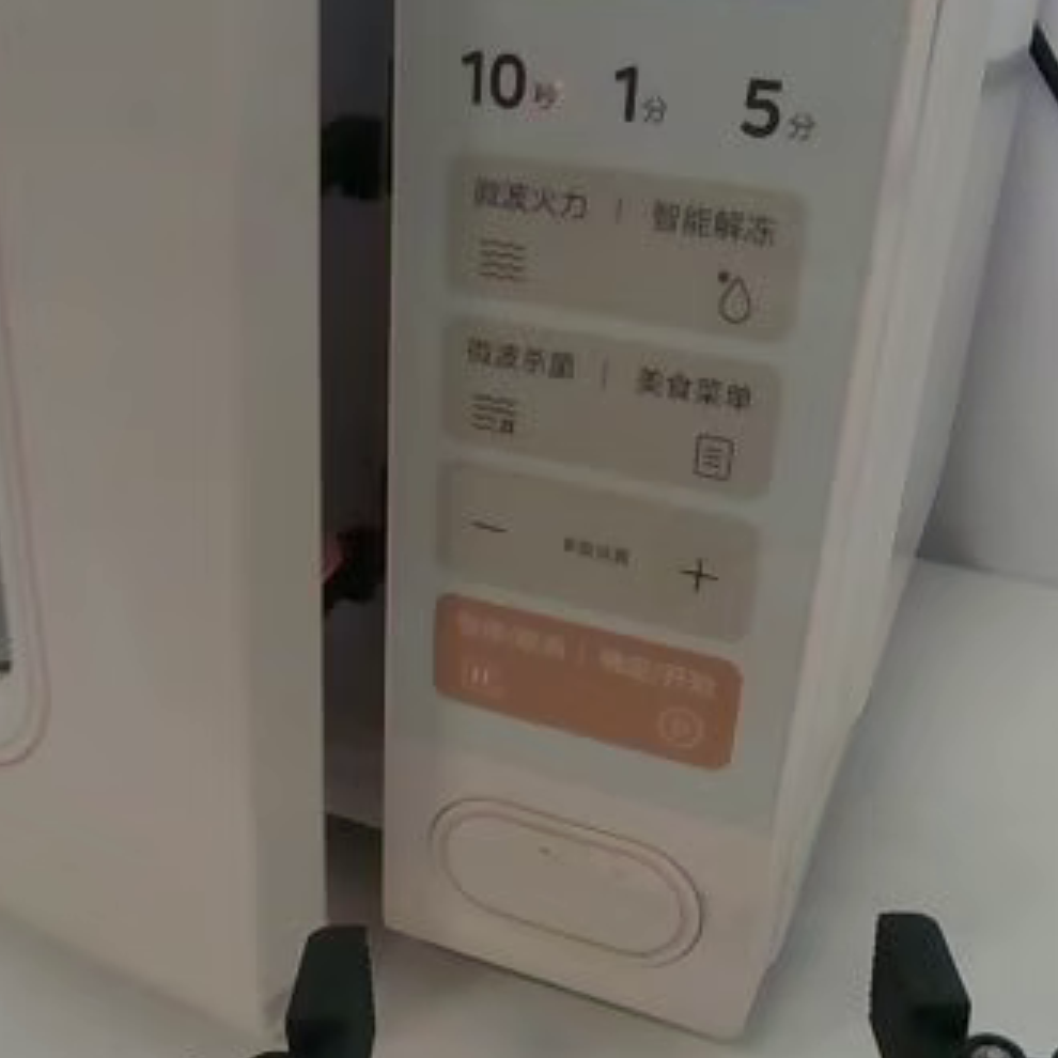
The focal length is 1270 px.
How long is the oval door button located at (565, 889)? Round it. Say it as you would aloud. Six centimetres.
Of the key panel located at (604, 405) and the oval door button located at (565, 889), which is a longer way from the camera? The oval door button.
